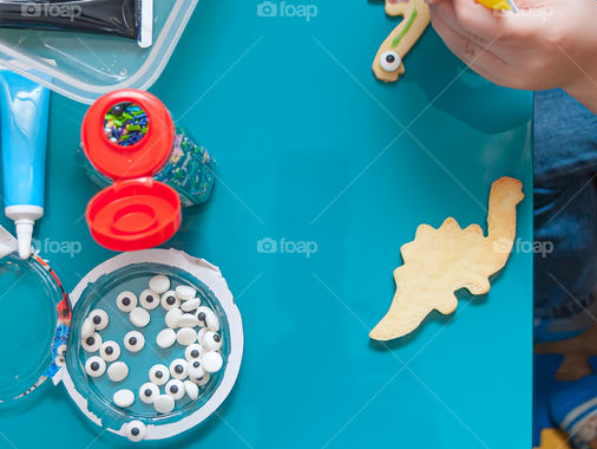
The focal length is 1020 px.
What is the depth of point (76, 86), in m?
0.565
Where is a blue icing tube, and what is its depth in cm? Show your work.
Position in the image: (24, 150)
Endpoints: (19, 75), (26, 256)
Size in pixels = sqrt((26 - 19)^2 + (256 - 75)^2) = 181 px
Real size ≈ 10.2 cm
Distance = focal length * real size / size in pixels = 1020 * 10.2 / 181 = 57.5 cm
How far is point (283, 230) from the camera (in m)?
0.572
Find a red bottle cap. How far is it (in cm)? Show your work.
Position in the image: (131, 177)
Endpoints: (126, 90), (136, 249)
Size in pixels = sqrt((136 - 126)^2 + (249 - 90)^2) = 159 px
Real size ≈ 7.9 cm
Distance = focal length * real size / size in pixels = 1020 * 7.9 / 159 = 50.7 cm
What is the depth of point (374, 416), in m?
0.561
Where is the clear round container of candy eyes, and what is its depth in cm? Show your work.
Position in the image: (151, 344)
Endpoints: (123, 434), (179, 252)
Size in pixels = sqrt((179 - 123)^2 + (434 - 252)^2) = 190 px
Real size ≈ 10.6 cm
Distance = focal length * real size / size in pixels = 1020 * 10.6 / 190 = 56.9 cm
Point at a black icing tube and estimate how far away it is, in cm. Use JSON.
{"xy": [70, 11], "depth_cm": 56.2}
